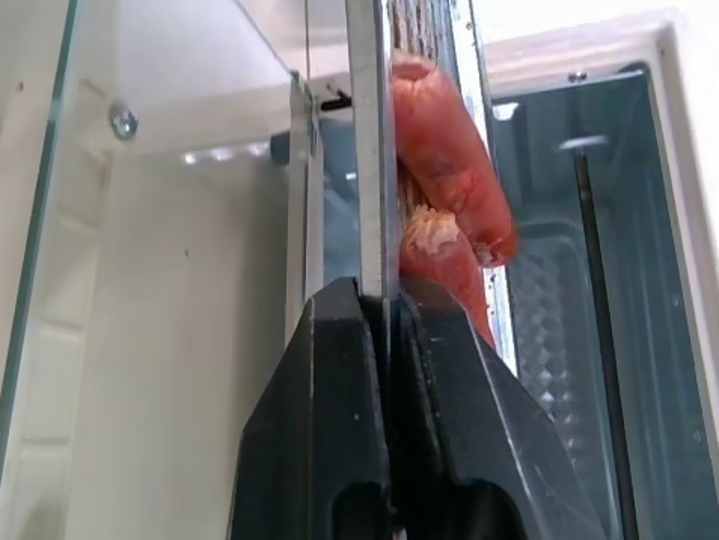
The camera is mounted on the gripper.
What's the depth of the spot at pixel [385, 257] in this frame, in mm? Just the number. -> 80
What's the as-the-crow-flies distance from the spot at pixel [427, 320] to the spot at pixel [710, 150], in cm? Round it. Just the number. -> 22
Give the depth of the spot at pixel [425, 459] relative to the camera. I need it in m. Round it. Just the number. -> 0.06
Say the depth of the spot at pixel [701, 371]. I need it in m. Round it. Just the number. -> 0.23
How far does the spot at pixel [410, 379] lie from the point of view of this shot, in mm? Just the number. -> 69
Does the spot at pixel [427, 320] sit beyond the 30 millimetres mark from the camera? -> Yep
